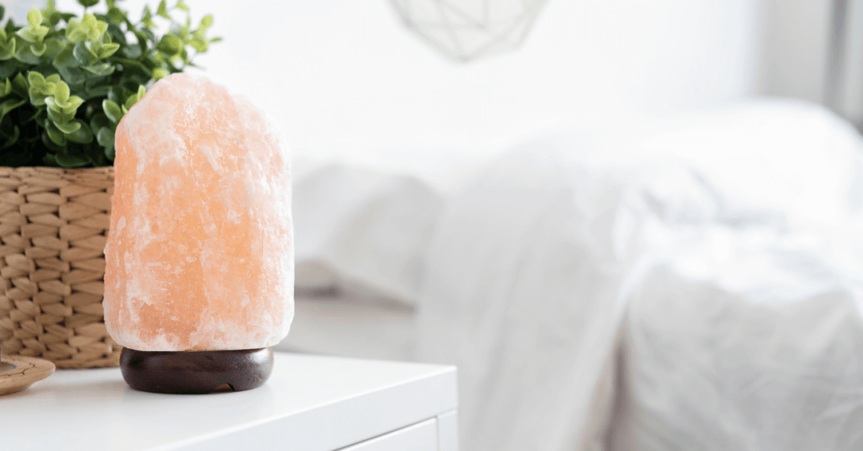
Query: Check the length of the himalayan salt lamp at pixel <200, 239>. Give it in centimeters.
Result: Around 19.9cm long.
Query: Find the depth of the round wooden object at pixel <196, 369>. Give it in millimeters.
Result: 706mm.
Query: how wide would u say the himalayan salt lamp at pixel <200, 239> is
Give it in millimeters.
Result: It's about 117mm across.
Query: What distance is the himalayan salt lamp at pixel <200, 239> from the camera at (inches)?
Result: About 27.5in.
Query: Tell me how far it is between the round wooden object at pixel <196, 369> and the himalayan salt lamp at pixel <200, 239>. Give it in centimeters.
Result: The distance is about 8.4cm.
